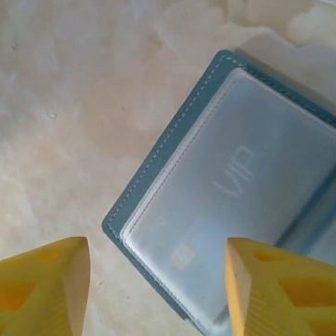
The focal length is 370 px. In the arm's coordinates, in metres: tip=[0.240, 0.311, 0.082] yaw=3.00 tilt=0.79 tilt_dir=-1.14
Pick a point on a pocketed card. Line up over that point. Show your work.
Pocketed card: at (239, 179)
Where the gripper would land: (232, 230)
Error right in the picture ≈ 0.004 m
Error up in the picture ≈ 0.021 m
Picture right, in the arm's axes = (cos(yaw), sin(yaw)) = (cos(3.00), sin(3.00)) = (-0.990, 0.141)
Picture up, in the arm's axes = (-sin(yaw), cos(yaw)) = (-0.141, -0.990)
Move = error right × picture right + error up × picture up = 0.004 × (-0.990, 0.141) + 0.021 × (-0.141, -0.990) = (-0.007, -0.020) m
New position = tip + move = (0.240, 0.311) + (-0.007, -0.020) = (0.233, 0.291) m
Distance to move = √((-0.007)² + (-0.020)²) = 0.021 m
Lined up before the move (within 0.02 m)? 0.021 ≥ 0.02, so no
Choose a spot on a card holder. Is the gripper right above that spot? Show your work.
Card holder: at (165, 160)
Where the gripper would land: (232, 230)
Error right in the picture ≈ -0.031 m
Error up in the picture ≈ 0.030 m
Picture right, in the arm's axes = (cos(yaw), sin(yaw)) = (cos(3.00), sin(3.00)) = (-0.990, 0.141)
Picture up, in the arm's axes = (-sin(yaw), cos(yaw)) = (-0.141, -0.990)
Move = error right × picture right + error up × picture up = -0.031 × (-0.990, 0.141) + 0.030 × (-0.141, -0.990) = (0.026, -0.034) m
New position = tip + move = (0.240, 0.311) + (0.026, -0.034) = (0.266, 0.277) m
Distance to move = √(0.026² + (-0.034)²) = 0.043 m
Lined up (within 0.02 m)? 0.043 ≥ 0.02, so no
